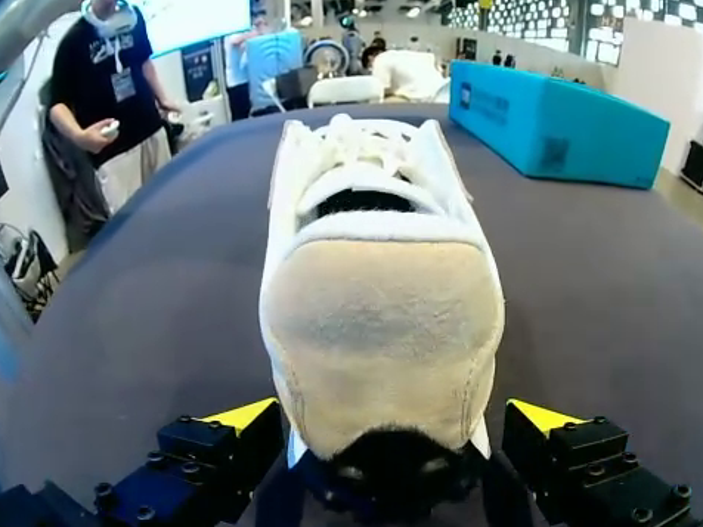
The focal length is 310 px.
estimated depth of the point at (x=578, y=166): 338 millimeters.
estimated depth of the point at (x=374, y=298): 63 millimeters.
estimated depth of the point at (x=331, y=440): 77 millimeters.
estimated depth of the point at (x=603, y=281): 198 millimeters.
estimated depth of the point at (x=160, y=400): 156 millimeters.
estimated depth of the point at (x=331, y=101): 1715 millimeters.
